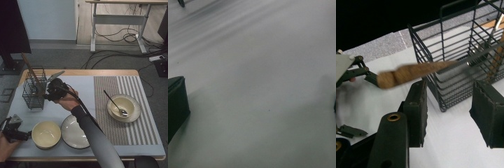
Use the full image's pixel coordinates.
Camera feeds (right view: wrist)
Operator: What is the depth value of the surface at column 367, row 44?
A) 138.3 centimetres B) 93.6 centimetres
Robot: A
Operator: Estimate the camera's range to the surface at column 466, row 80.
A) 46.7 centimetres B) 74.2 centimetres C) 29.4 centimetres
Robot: C
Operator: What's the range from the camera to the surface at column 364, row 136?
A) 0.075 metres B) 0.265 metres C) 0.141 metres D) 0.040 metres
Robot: B
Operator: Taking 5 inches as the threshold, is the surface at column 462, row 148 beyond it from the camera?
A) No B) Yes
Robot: B
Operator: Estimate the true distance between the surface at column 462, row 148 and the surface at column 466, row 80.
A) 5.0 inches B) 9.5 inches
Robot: A
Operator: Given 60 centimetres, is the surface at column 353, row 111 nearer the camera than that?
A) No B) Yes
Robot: B
